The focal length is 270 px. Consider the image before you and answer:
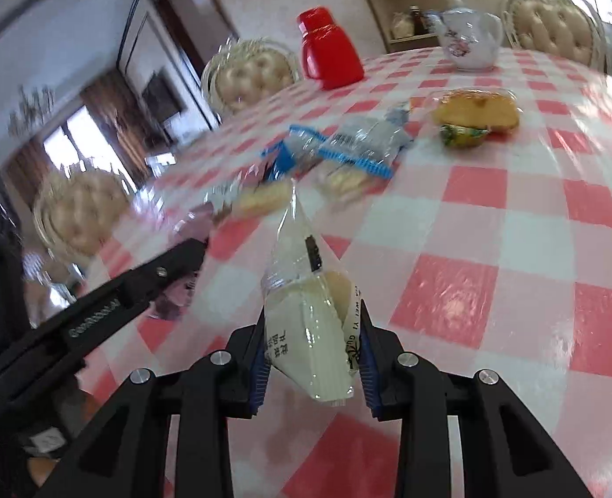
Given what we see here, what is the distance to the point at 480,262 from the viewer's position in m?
0.15

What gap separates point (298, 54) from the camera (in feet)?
4.24

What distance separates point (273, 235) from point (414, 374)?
20.3 centimetres

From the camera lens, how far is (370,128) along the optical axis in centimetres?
24.6

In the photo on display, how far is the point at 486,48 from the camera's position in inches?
13.30

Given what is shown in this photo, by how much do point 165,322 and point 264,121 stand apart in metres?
0.55

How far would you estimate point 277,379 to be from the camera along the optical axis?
0.15 m

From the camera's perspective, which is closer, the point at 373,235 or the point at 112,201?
the point at 373,235

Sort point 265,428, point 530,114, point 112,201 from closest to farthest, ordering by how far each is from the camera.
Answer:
1. point 265,428
2. point 530,114
3. point 112,201

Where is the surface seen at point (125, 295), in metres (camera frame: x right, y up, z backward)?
(-0.072, -0.019, -0.089)

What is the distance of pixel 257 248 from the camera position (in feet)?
0.82

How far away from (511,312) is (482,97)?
0.743 feet

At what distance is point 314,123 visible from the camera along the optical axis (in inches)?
17.74

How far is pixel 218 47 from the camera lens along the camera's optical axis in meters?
2.16

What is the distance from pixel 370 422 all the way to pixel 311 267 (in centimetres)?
8.5

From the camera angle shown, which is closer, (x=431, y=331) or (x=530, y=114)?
(x=431, y=331)

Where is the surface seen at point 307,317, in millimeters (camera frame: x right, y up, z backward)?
(0, -24, -92)

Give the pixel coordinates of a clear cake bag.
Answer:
[309,322]
